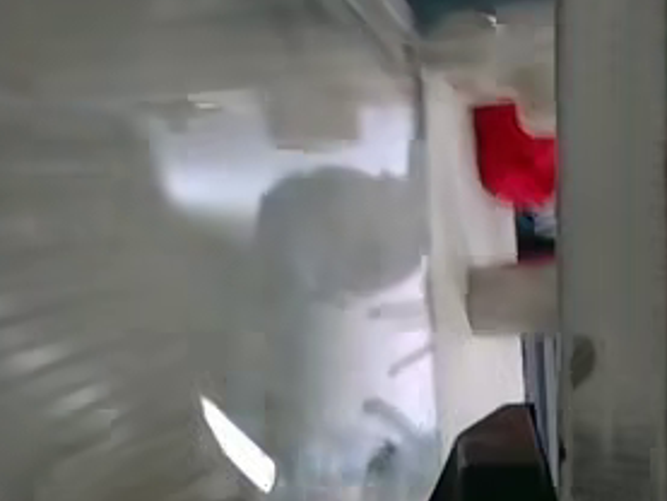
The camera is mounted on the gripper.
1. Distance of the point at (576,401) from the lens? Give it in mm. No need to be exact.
approx. 58 mm
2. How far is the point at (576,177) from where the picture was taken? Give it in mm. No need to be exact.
approx. 60 mm
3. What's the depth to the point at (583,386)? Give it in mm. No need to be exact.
approx. 58 mm
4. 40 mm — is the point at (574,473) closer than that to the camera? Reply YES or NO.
NO
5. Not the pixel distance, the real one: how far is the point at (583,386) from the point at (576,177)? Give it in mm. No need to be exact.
approx. 13 mm
